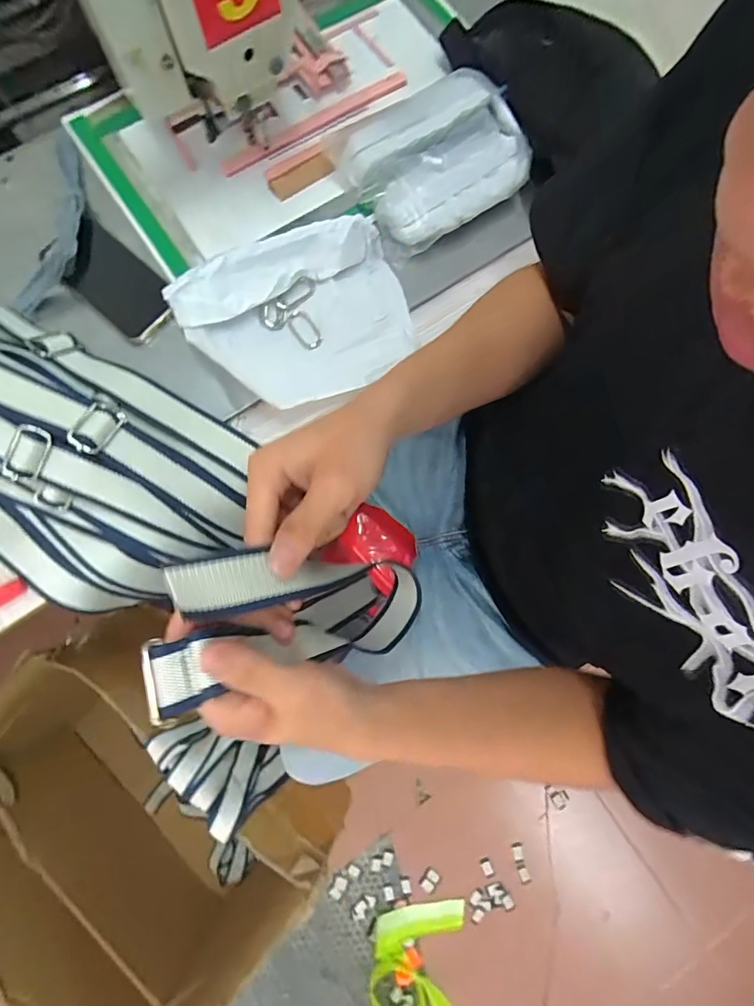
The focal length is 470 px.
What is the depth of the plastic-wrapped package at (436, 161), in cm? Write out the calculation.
Edge pixels: (358, 196), (507, 104)
Physical span ≈ 18.4 cm
Apparent span = sqrt((507 - 358)^2 + (196 - 104)^2) = 175 px
Distance = focal length * physical span / apparent span = 470 * 18.4 / 175 = 49.4 cm
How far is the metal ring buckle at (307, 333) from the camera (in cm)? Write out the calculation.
Edge pixels: (292, 313), (317, 348)
Physical span ≈ 4.4 cm
Apparent span = sqrt((317 - 292)^2 + (348 - 313)^2) = 43 px
Distance = focal length * physical span / apparent span = 470 * 4.4 / 43 = 48.1 cm
